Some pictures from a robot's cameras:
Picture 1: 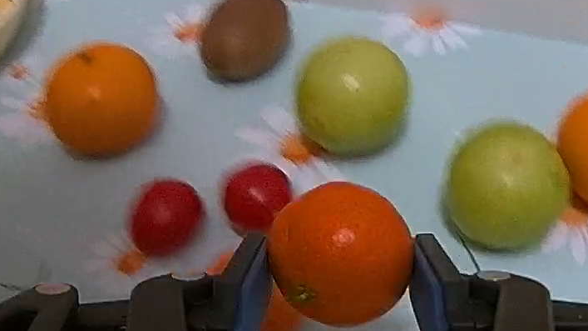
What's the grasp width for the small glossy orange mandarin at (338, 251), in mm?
31 mm
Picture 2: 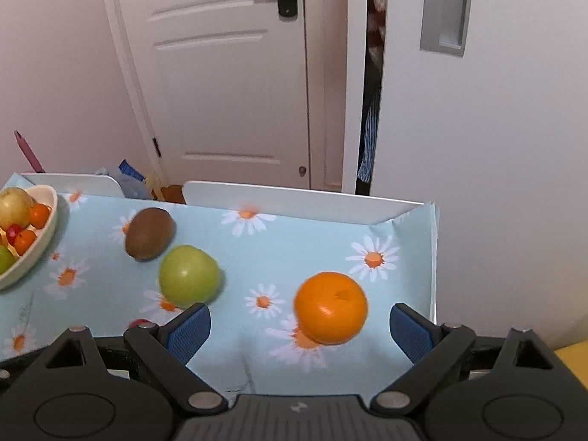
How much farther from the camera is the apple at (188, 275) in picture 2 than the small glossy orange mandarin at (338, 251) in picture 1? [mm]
132 mm
